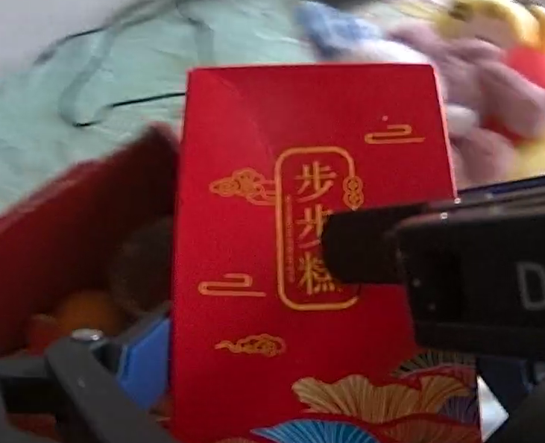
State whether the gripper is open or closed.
It looks open.
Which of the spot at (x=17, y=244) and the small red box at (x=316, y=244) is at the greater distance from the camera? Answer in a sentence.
Of the spot at (x=17, y=244) and the small red box at (x=316, y=244), the more remote from the camera is the spot at (x=17, y=244).
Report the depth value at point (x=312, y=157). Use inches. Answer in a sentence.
Measured from the camera, point (x=312, y=157) is 6 in away.
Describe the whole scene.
A red package with gold Chinese characters, clouds and fan-like decorations fills the middle of the view, with black gripper parts at both sides. Behind it on the left is a red container holding some blurry round items, on a pale green surface with a dark cord. Soft, plush-looking items in pink, yellow and blue sit in the upper right.
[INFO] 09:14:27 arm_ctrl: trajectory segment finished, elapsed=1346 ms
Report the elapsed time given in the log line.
1346 ms
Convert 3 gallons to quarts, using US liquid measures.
3 US gallons is equal to 12 quarts.
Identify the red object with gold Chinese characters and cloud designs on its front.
It is a red package, probably a box, labelled 步步糕, a kind of cake.
